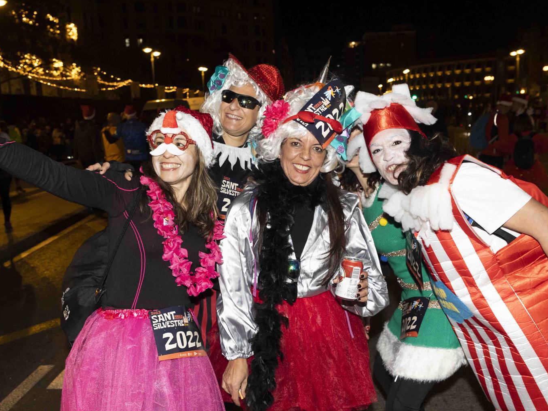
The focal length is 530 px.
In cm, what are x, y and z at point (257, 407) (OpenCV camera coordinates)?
(-7, 86, 226)

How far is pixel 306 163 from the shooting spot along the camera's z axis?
257cm

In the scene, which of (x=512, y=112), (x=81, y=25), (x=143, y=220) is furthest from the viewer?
(x=81, y=25)

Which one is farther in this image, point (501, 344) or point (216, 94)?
point (216, 94)

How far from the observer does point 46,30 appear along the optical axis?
25.6 m

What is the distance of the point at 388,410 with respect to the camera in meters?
2.56

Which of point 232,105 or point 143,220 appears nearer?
point 143,220

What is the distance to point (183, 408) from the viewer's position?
2296mm

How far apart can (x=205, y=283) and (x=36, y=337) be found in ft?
11.0

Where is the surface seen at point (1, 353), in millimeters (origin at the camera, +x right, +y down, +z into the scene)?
(-2449, 1324, 4758)

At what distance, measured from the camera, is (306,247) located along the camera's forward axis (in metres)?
2.53

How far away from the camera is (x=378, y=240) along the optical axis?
2.94 meters

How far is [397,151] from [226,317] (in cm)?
105

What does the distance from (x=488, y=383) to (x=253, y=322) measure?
41.5 inches

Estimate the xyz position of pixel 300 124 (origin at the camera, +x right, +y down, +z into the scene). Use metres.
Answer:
(0.13, -0.39, 2.56)

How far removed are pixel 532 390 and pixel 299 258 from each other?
1102 millimetres

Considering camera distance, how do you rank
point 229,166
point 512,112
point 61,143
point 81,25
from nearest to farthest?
point 229,166, point 512,112, point 61,143, point 81,25

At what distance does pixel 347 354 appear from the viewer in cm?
246

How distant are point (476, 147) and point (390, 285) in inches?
156

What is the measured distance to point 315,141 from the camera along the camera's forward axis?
2578mm

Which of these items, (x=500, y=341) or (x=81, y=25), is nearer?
(x=500, y=341)

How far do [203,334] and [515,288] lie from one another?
1.54 m

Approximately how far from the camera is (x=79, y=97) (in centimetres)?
4279
